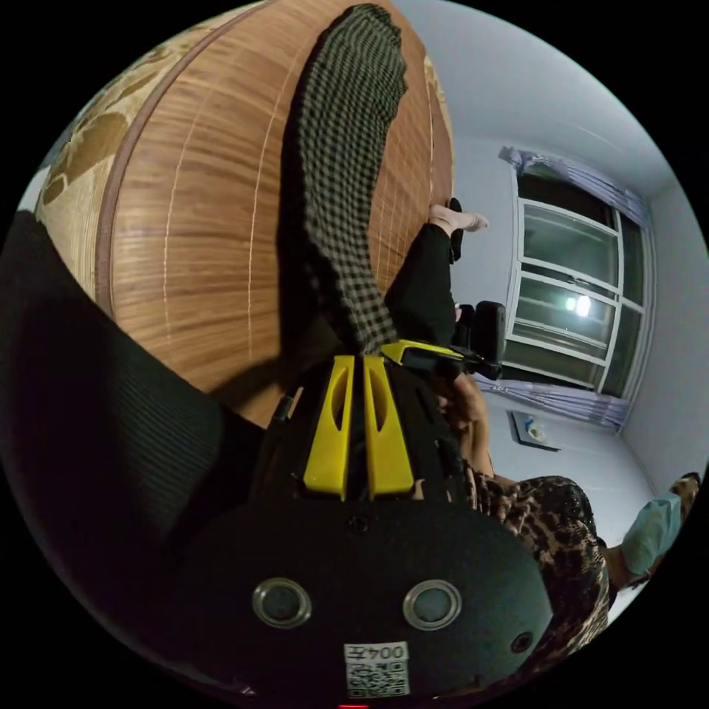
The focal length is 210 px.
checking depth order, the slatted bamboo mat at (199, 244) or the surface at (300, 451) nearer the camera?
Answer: The surface at (300, 451).
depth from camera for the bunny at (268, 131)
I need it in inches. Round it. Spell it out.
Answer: Not in the image.
